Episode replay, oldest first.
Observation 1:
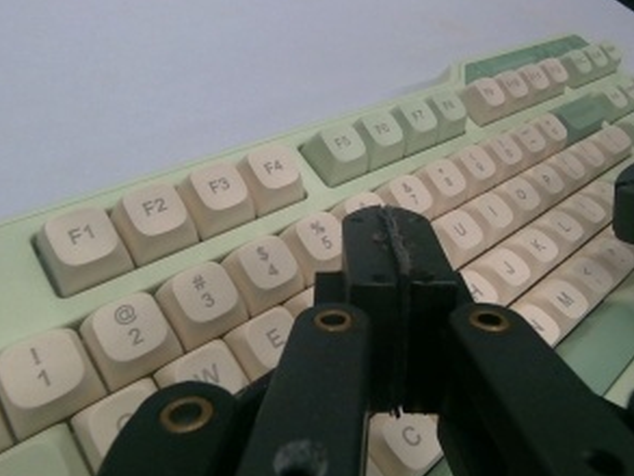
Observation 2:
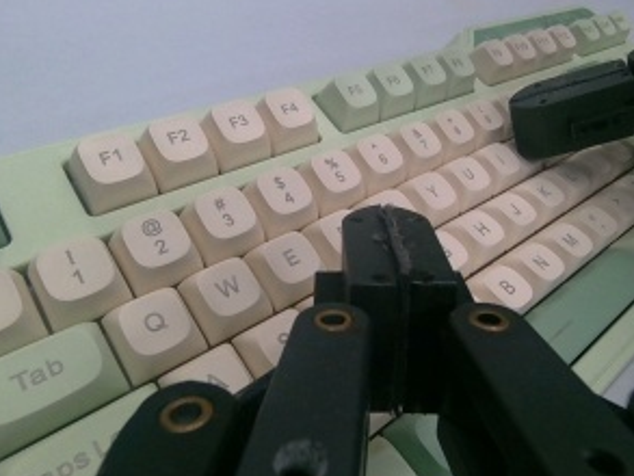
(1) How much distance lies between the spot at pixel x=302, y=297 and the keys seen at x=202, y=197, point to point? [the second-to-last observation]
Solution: roughly 39 mm
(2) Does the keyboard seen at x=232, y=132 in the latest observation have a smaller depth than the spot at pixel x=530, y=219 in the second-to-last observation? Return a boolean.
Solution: true
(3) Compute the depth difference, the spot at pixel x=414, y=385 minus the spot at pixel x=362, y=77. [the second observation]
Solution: roughly -91 mm
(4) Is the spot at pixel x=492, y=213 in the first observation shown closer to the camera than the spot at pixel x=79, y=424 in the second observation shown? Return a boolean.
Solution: false
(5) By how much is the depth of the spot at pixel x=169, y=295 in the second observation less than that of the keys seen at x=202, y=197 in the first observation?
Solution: 20 mm
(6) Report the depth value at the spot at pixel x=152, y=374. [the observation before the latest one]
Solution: roughly 111 mm
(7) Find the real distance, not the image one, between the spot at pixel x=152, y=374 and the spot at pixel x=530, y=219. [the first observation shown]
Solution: roughly 144 mm
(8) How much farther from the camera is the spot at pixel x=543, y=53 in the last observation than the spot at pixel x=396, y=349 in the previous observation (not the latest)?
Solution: 144 mm
